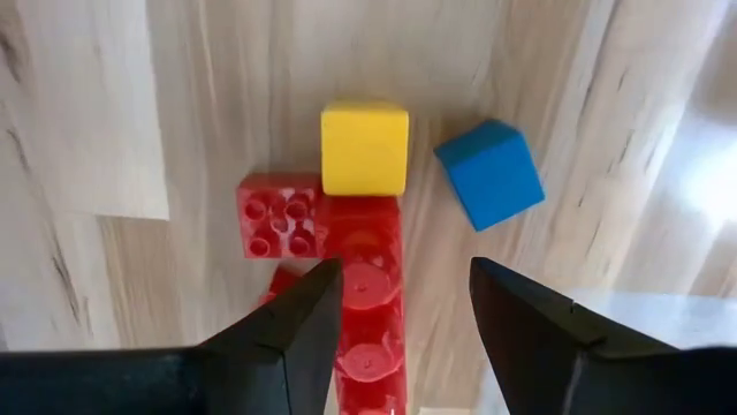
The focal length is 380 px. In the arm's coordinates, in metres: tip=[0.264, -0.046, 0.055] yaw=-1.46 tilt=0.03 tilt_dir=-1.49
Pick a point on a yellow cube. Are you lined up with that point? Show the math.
Yellow cube: pixel (364, 127)
Spot straight below the gripper: (402, 235)
Error right in the picture ≈ -0.014 m
Error up in the picture ≈ 0.037 m
Picture right, in the arm's axes = (cos(yaw), sin(yaw)) = (cos(-1.46), sin(-1.46)) = (0.111, -0.994)
Picture up, in the arm's axes = (-sin(yaw), cos(yaw)) = (0.994, 0.111)
Move = error right × picture right + error up × picture up = -0.014 × (0.111, -0.994) + 0.037 × (0.994, 0.111) = (0.035, 0.018) m
Target = tip + move = (0.264, -0.046) + (0.035, 0.018) = (0.299, -0.028) m
Length of the move = √(0.035² + 0.018²) = 0.039 m
Lined up (within 0.02 m)? 0.039 ≥ 0.02, so no
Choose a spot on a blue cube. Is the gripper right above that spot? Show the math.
Blue cube: pixel (485, 157)
Spot straight below the gripper: (402, 235)
Error right in the picture ≈ 0.030 m
Error up in the picture ≈ 0.026 m
Picture right, in the arm's axes = (cos(yaw), sin(yaw)) = (cos(-1.46), sin(-1.46)) = (0.111, -0.994)
Picture up, in the arm's axes = (-sin(yaw), cos(yaw)) = (0.994, 0.111)
Move = error right × picture right + error up × picture up = 0.030 × (0.111, -0.994) + 0.026 × (0.994, 0.111) = (0.029, -0.027) m
Target = tip + move = (0.264, -0.046) + (0.029, -0.027) = (0.293, -0.073) m
Length of the move = √(0.029² + (-0.027)²) = 0.040 m
Lined up (within 0.02 m)? 0.040 ≥ 0.02, so no
